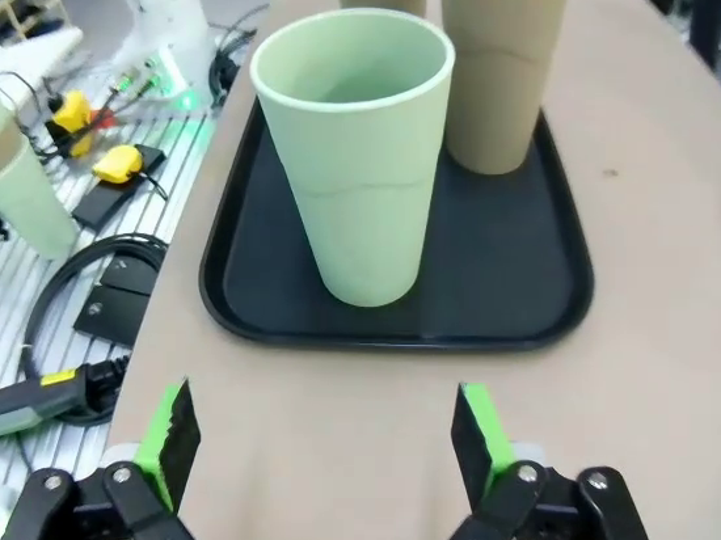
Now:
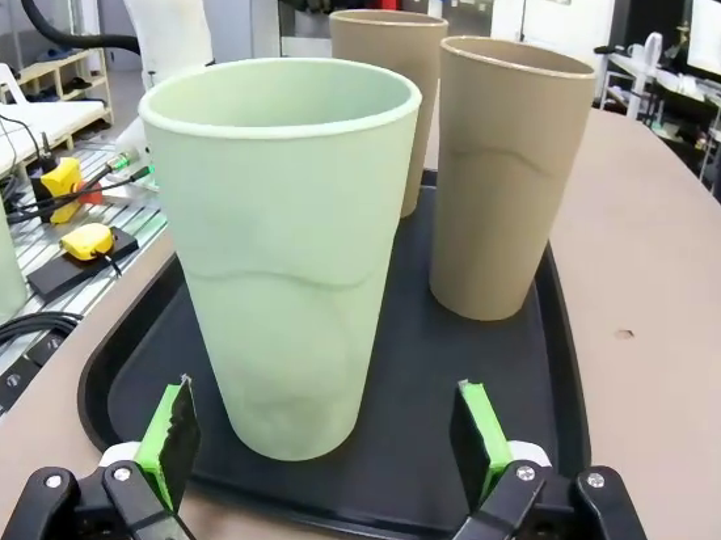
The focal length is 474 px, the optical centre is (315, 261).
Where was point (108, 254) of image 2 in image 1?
[142, 171]
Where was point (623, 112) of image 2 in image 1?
out of view
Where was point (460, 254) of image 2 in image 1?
[471, 127]
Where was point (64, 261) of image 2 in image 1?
[102, 189]
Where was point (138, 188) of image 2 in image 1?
[145, 101]
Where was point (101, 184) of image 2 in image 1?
[112, 108]
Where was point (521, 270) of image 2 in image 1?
[520, 134]
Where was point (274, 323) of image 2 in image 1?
[372, 215]
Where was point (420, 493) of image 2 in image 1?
[475, 314]
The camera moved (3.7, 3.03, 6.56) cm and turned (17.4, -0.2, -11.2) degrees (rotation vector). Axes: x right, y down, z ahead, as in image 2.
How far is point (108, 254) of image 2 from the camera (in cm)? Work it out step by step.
Match in image 1: (142, 171)
Lens distortion: too large to triangulate
Estimated depth ≈ 56.8 cm
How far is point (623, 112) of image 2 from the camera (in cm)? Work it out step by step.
Match in image 1: out of view, so can't triangulate
Estimated depth ≈ 258.4 cm
